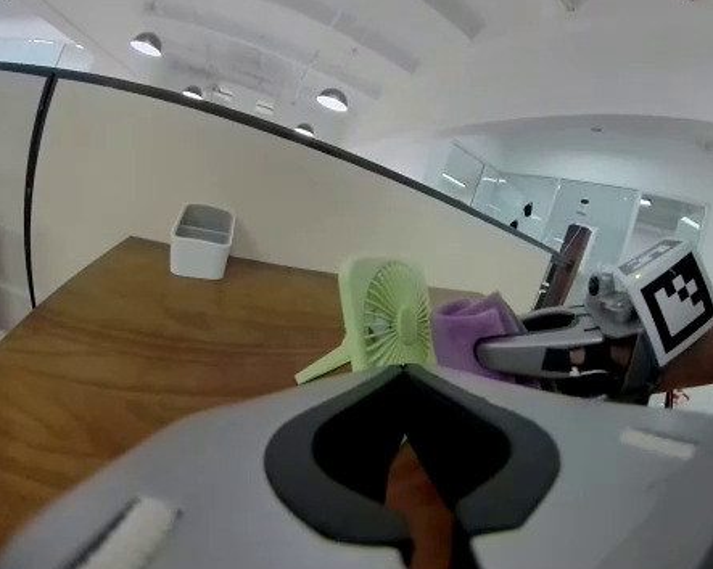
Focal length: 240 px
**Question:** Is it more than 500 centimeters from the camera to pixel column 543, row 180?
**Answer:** No

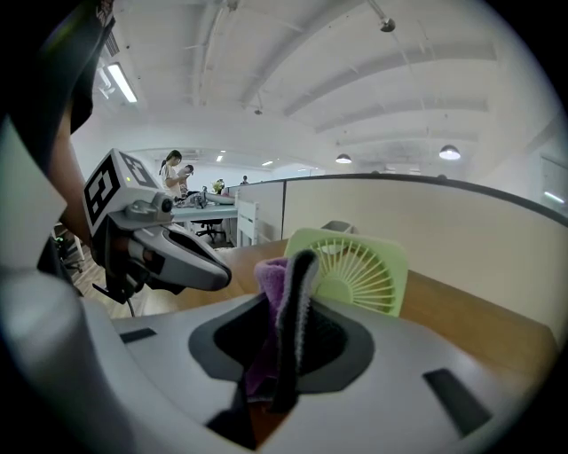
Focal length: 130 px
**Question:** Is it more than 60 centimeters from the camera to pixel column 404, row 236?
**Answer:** No

